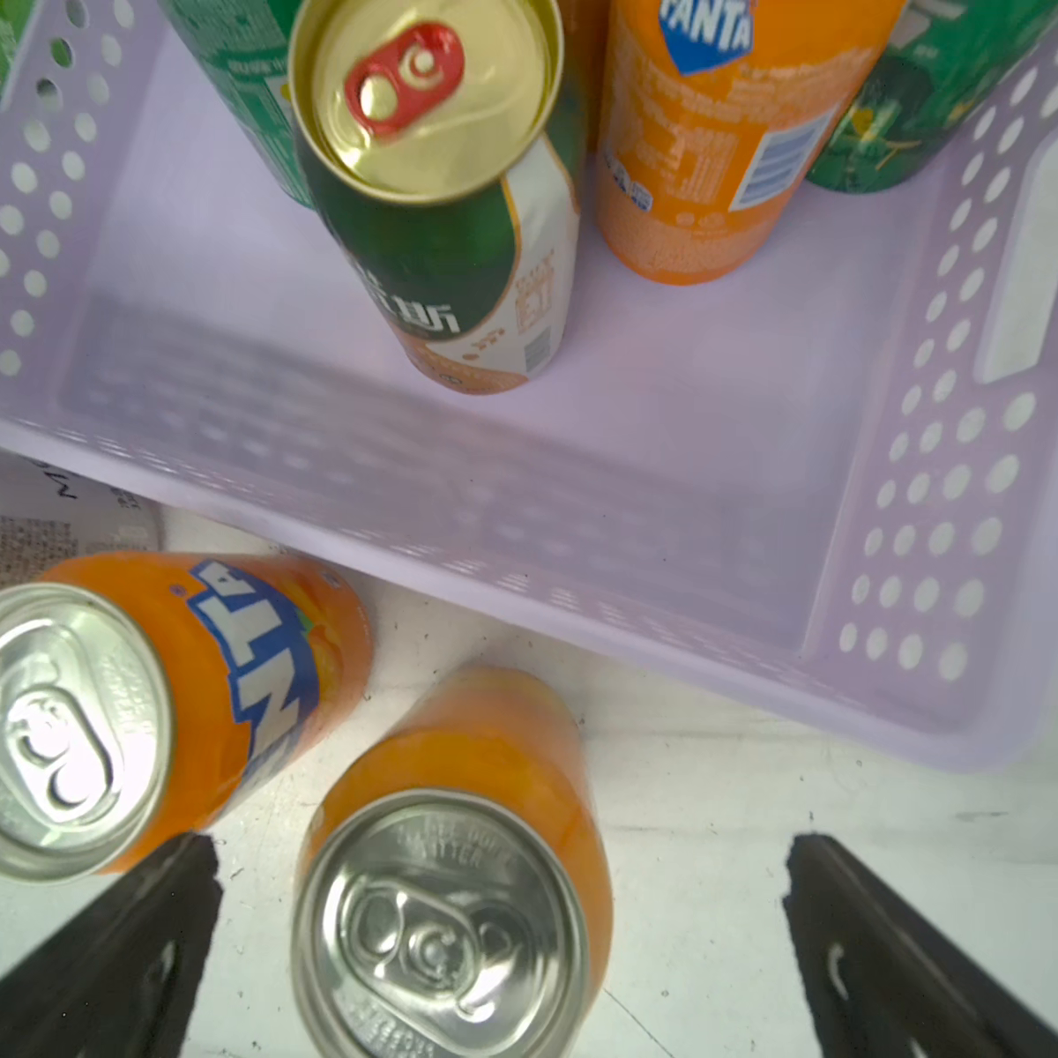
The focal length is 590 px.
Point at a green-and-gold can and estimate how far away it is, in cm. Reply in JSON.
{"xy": [438, 104], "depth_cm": 11.7}
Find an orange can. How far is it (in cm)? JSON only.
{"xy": [132, 685], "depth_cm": 11.6}
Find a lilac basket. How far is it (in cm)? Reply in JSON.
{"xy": [785, 490], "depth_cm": 21.5}
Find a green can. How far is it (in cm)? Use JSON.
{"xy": [956, 46], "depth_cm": 15.4}
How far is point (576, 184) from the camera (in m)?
0.132
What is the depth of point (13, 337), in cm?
22.4
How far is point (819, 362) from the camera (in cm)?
21.7
